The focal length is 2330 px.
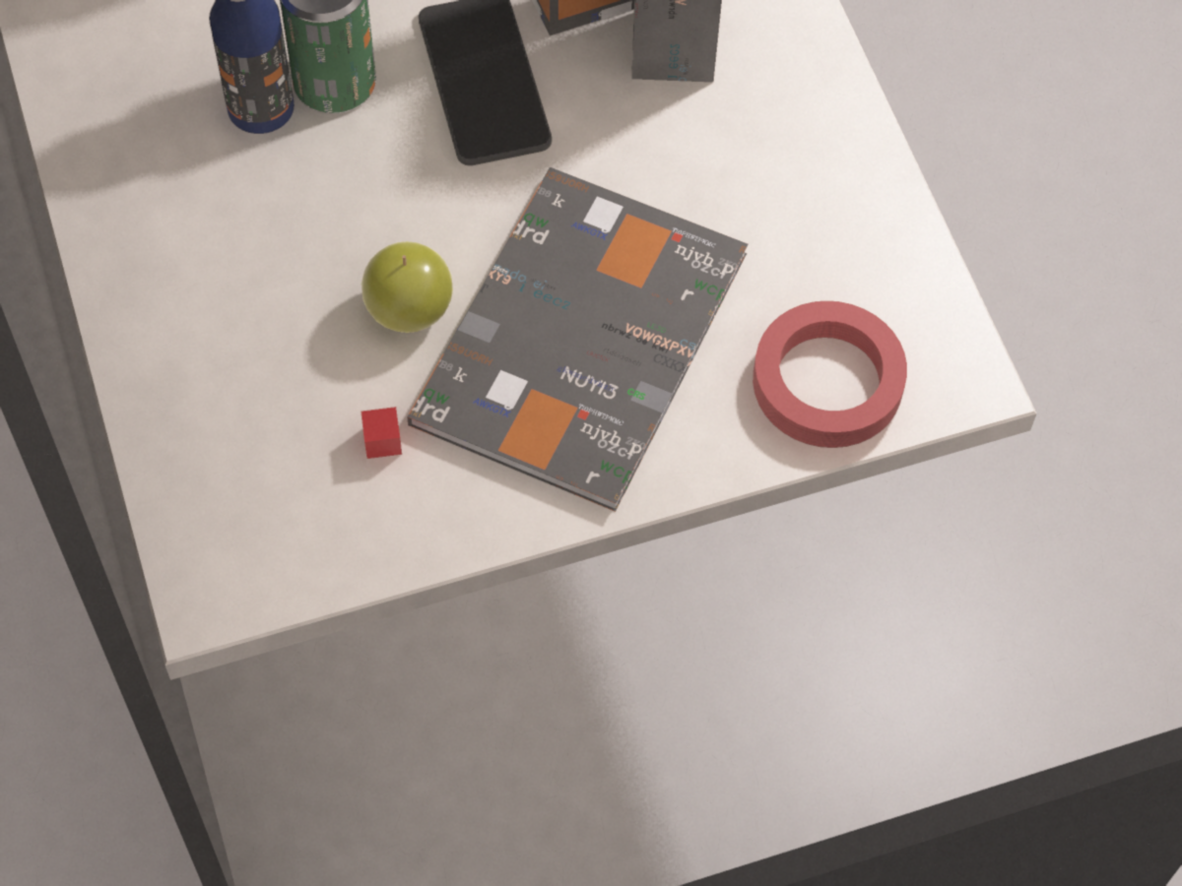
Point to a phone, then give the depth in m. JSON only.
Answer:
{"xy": [484, 80], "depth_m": 1.844}

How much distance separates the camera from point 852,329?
5.663 ft

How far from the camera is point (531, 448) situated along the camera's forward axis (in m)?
1.681

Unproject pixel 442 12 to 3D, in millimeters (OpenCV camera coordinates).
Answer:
(-119, -346, 1875)

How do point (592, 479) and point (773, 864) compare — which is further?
point (592, 479)

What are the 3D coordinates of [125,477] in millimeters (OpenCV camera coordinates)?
(-335, 25, 1680)

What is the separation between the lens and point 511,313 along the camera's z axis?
1735 mm

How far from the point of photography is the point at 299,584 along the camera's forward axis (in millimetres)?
1642

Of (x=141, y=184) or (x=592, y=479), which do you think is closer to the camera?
(x=592, y=479)

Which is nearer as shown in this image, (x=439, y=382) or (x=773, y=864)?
(x=773, y=864)

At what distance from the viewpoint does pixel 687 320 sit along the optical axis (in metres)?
1.734

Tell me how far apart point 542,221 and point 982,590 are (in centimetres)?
76.5

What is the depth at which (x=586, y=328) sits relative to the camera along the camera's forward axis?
1730 millimetres

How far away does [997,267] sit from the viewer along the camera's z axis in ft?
8.225

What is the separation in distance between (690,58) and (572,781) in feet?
2.439

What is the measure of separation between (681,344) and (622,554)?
2.103ft

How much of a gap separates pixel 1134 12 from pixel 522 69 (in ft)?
3.565

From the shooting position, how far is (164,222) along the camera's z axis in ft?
5.855
